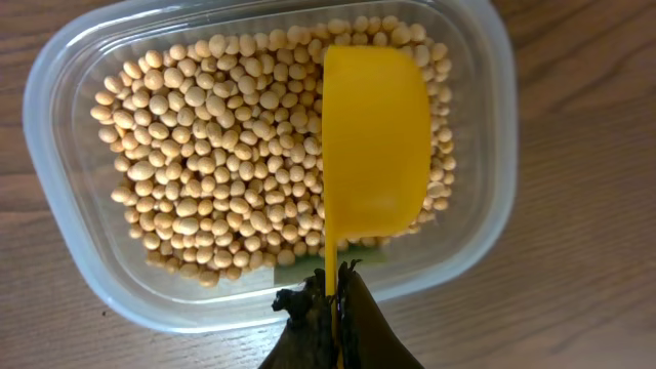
camera depth of the point at (654, 127) - 20.5 centimetres
the point at (539, 301) / the point at (26, 210) distance - 32.3 centimetres
camera depth of the point at (383, 271) - 13.5 centimetres
the point at (26, 210) or the point at (98, 131) farther away - The point at (26, 210)
